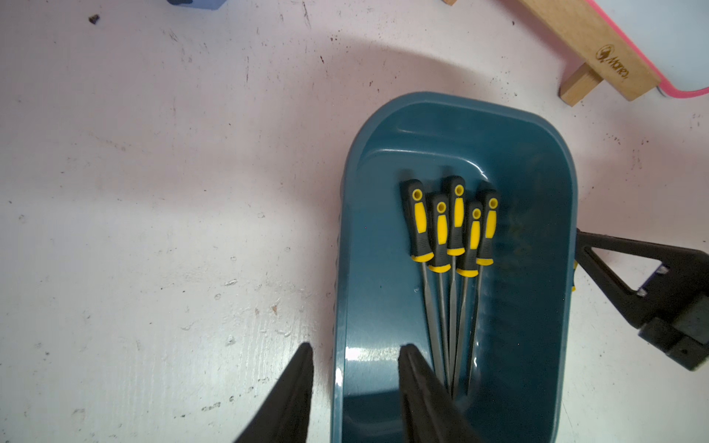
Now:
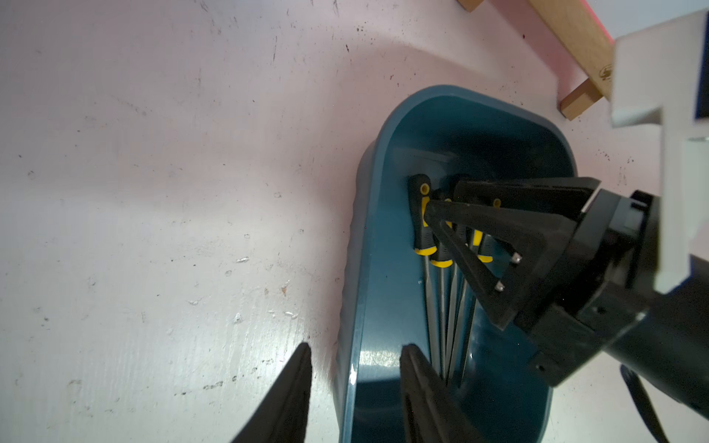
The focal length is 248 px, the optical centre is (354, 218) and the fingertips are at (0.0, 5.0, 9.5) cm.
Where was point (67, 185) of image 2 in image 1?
[56, 225]
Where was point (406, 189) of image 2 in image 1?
[396, 197]
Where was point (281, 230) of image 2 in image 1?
[267, 250]
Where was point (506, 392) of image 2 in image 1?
[513, 400]
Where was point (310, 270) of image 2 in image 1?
[300, 287]
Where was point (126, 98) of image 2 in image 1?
[105, 135]
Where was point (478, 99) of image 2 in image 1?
[457, 103]
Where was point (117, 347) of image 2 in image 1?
[115, 376]
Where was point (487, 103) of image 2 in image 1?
[468, 106]
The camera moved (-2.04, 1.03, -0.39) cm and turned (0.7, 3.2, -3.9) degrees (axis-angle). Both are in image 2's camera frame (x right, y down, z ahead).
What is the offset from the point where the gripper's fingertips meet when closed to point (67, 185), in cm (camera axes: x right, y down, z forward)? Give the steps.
Match in image 1: (56, 225)
Lens distortion: small
Without the rotation = (56, 225) rotated by (-0.7, -3.2, 3.9) degrees = (20, 206)
Disparity in x = 20 - 67 = -47 px
Pixels from centre = 20 - 354 = -334 px
Depth = (focal length * move right - pixels from centre * move ahead) / disparity = (248 * (-2.04) - (-334) * (-0.39)) / (-47) = (-505.92 - 130.26) / (-47) = -636.18 / (-47) = 13.5 cm
Right of the camera = (x - centre x) * depth / focal length = (67 - 354) * 13.5 / 248 = -15.6 cm
Down from the camera = (y - centre y) * depth / focal length = (185 - 218) * 13.5 / 248 = -1.8 cm
From the fingertips = (right, down, depth) - fingertips = (-15.6, -1.8, 13.5) - (0.0, 5.0, 9.5) = (-15.6, -6.8, 4.0) cm
Between the fingers? no
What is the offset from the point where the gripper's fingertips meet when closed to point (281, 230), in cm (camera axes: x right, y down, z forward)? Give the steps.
Match in image 1: (267, 250)
Lens distortion: small
Without the rotation = (267, 250) rotated by (-0.7, -3.2, 3.9) degrees = (249, 247)
Disparity in x = 249 - 281 = -32 px
Pixels from centre = 249 - 354 = -105 px
Depth = (focal length * move right - pixels from centre * move ahead) / disparity = (248 * (-2.04) - (-105) * (-0.39)) / (-32) = (-505.92 - 40.95) / (-32) = -546.87 / (-32) = 17.1 cm
Right of the camera = (x - centre x) * depth / focal length = (281 - 354) * 17.1 / 248 = -5.0 cm
Down from the camera = (y - centre y) * depth / focal length = (230 - 218) * 17.1 / 248 = 0.8 cm
From the fingertips = (right, down, depth) - fingertips = (-5.0, 0.8, 17.1) - (0.0, 5.0, 9.5) = (-5.0, -4.2, 7.6) cm
Between the fingers? no
